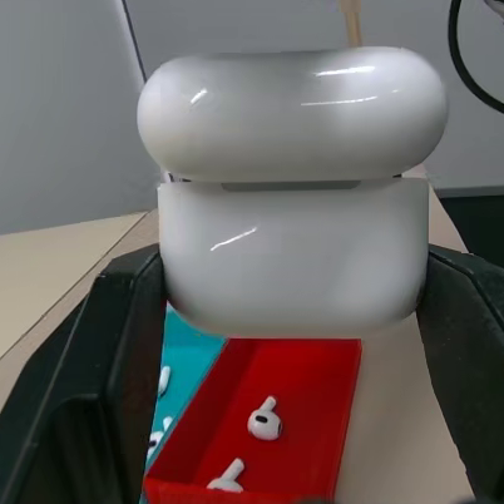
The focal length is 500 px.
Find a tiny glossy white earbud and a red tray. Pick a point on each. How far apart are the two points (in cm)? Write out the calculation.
Tiny glossy white earbud: pixel (263, 424), depth ≈ 25.4 cm
Red tray: pixel (220, 418), depth ≈ 27.9 cm
Gap across the image ≈ 2.4 cm
Depth gap = 27.9 - 25.4 = 2.5 cm
Total distance = √(gap across the image² + depth gap²) = √(2.4² + 2.5²) = 3.5 cm
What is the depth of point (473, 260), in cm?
8.4
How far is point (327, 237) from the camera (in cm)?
8.8
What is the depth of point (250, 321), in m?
0.09
